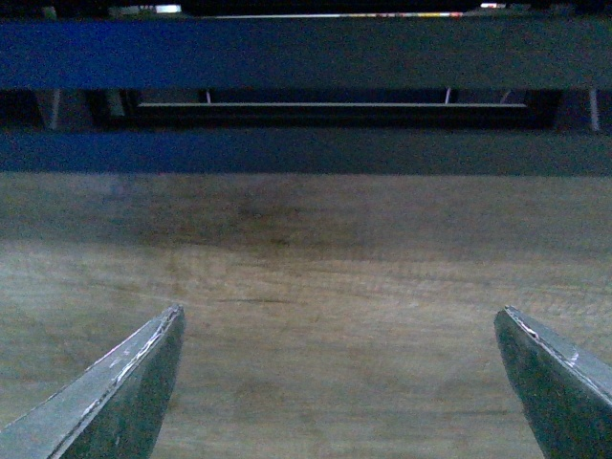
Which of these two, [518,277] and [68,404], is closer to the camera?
[68,404]

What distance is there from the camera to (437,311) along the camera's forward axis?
0.283m

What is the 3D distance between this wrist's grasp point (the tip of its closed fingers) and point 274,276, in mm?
176

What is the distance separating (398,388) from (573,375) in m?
0.276

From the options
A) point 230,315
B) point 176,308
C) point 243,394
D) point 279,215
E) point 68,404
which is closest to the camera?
point 68,404

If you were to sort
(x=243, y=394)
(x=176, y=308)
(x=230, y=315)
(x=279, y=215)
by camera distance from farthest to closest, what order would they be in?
1. (x=243, y=394)
2. (x=230, y=315)
3. (x=279, y=215)
4. (x=176, y=308)

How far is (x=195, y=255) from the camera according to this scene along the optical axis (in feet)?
0.878

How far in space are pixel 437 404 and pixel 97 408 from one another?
0.332 m

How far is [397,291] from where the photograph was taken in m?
0.276

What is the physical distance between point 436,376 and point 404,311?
7.7 centimetres

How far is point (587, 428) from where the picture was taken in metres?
0.072

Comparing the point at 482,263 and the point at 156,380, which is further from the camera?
the point at 482,263

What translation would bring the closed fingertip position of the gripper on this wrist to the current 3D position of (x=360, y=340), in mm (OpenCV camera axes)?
(36, 62, 201)

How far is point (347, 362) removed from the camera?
0.315 m

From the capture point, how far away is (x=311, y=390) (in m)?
0.335

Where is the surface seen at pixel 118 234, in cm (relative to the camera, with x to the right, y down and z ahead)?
(-13.0, 0.1, 26.1)

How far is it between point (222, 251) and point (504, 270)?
0.197 meters

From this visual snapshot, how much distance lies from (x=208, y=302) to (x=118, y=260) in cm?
7.1

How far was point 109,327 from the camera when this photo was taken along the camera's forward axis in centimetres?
30.3

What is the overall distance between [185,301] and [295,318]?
3.32 inches

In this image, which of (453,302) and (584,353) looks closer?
(584,353)

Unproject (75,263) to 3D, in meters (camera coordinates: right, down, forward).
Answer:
(-0.167, 0.021, 0.273)

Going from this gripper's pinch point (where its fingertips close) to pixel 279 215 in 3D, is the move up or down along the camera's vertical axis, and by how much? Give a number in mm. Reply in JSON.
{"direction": "up", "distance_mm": 35}

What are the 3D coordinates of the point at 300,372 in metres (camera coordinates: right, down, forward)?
(-0.005, 0.118, 0.323)

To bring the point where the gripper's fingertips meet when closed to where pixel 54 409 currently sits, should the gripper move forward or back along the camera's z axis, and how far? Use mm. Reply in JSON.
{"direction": "back", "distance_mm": 37}

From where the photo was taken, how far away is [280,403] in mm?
345

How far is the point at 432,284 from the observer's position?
27.2cm
